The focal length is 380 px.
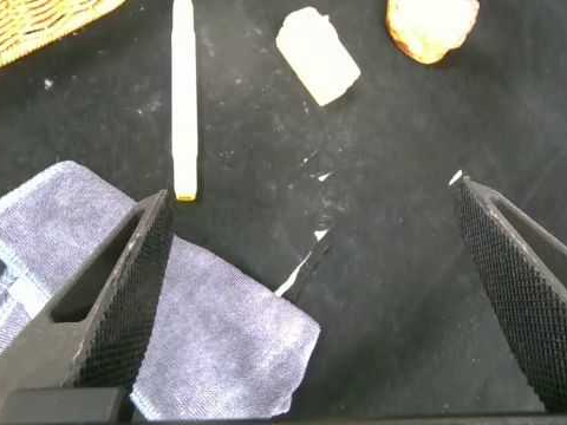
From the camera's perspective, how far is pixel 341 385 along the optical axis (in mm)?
252

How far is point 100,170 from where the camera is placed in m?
0.238

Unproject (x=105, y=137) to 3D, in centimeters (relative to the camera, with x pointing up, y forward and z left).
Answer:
(4.8, 24.5, 11.4)

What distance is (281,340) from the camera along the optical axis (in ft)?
0.707

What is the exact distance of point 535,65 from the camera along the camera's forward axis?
1.375 feet

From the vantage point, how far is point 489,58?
39.6 cm

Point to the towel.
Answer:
[215, 324]

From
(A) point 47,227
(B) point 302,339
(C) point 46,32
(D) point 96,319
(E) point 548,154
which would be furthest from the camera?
(E) point 548,154

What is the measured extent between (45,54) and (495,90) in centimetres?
39.7

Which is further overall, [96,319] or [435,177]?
[435,177]

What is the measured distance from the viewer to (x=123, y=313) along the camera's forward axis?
0.272ft

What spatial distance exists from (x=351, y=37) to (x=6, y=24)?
25.6 cm

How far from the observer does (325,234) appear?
0.279 metres

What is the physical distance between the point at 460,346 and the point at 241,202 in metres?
0.200

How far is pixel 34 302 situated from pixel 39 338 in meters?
0.149

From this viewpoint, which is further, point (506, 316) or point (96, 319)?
point (506, 316)

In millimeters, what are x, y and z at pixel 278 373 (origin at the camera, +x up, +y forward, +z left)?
(-90, 212, 3)

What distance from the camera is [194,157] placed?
0.826ft
